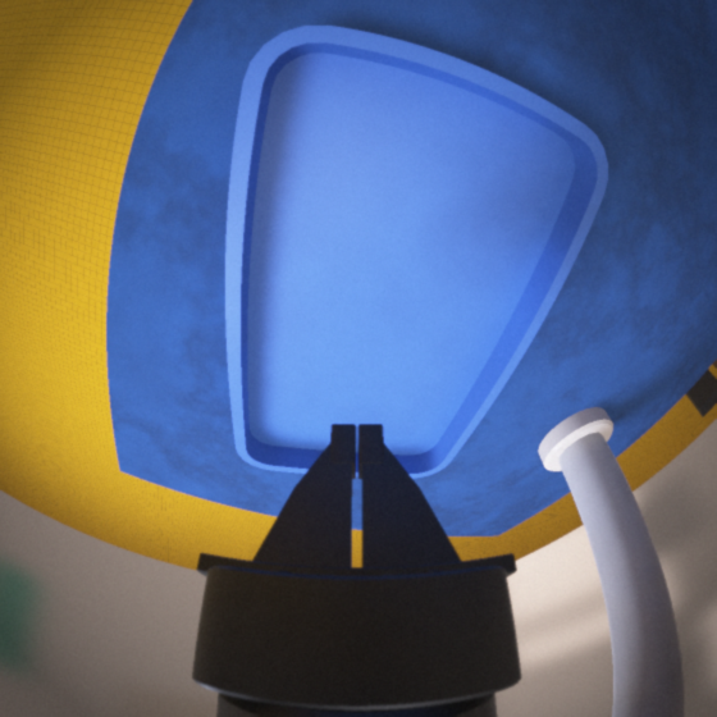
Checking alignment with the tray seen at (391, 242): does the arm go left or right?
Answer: Relative to the end effector, the tray seen at (391, 242) falls on the right.
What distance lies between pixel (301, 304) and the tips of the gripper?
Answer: The distance from the fingertips to pixel (301, 304) is 8.6 centimeters.
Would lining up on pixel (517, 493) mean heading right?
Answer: yep
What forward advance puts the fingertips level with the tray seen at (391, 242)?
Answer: The remaining forward travel before the fingers are even with the tray seen at (391, 242) is 8.3 centimeters.
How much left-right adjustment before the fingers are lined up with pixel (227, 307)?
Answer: The lateral shift required before the jaws line up with pixel (227, 307) is 6.4 centimeters left.
